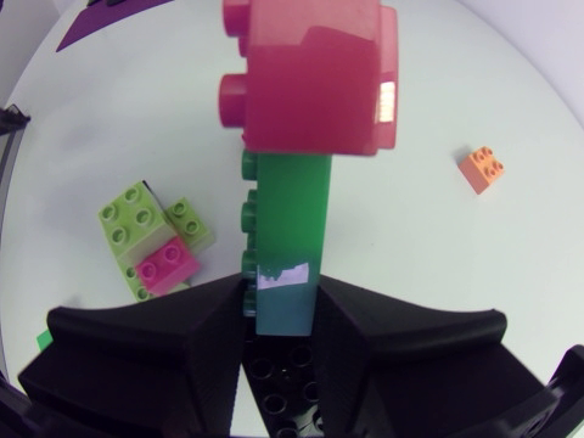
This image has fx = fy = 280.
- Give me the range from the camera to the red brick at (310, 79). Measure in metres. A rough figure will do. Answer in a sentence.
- Looking through the camera, the red brick at (310, 79) is about 0.06m away.
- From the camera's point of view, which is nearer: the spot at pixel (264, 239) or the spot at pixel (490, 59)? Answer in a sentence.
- Weighing the spot at pixel (264, 239) against the spot at pixel (490, 59) for camera distance, the nearer is the spot at pixel (264, 239).
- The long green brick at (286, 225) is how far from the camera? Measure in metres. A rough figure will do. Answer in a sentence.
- The range from the camera to the long green brick at (286, 225) is 0.08m.
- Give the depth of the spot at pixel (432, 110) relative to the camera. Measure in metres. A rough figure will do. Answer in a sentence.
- The estimated depth of the spot at pixel (432, 110) from the camera is 0.24m.
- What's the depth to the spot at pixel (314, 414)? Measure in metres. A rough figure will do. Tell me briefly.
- The spot at pixel (314, 414) is at a depth of 0.09m.
